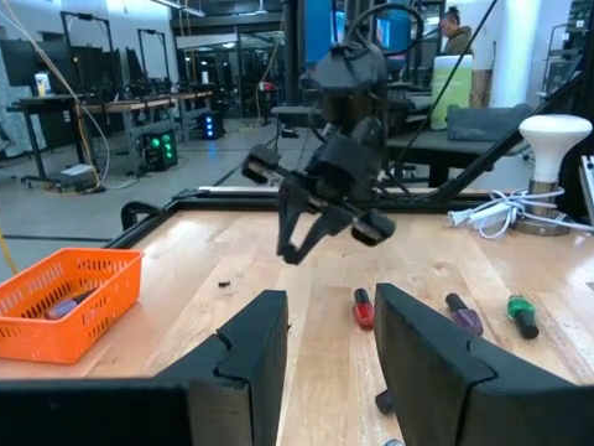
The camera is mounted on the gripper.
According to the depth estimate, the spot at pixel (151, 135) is 375.2 centimeters from the camera.
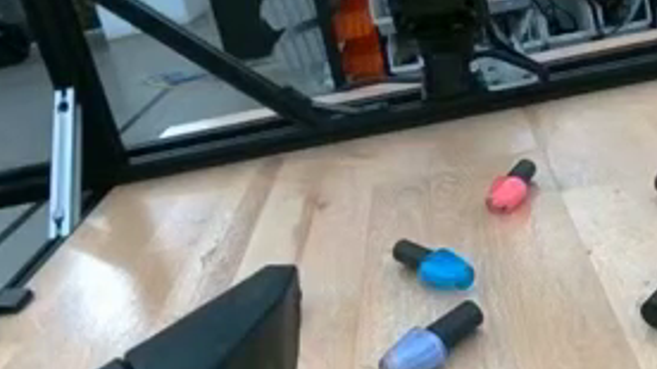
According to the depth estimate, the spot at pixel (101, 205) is 75.3 centimeters from the camera.
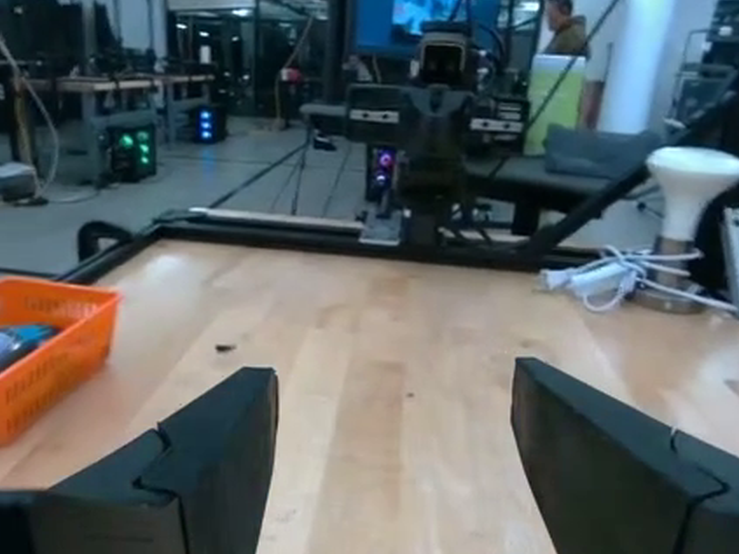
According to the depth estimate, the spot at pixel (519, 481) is 36.8 centimeters from the camera.
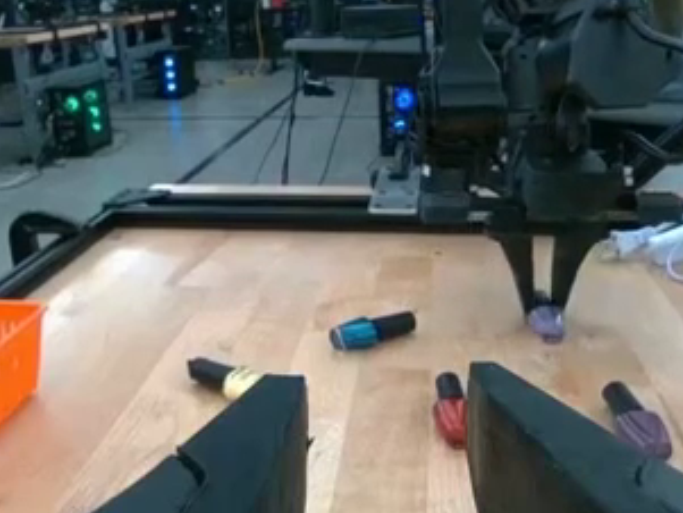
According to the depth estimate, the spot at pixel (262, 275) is 65.7 centimeters from the camera.
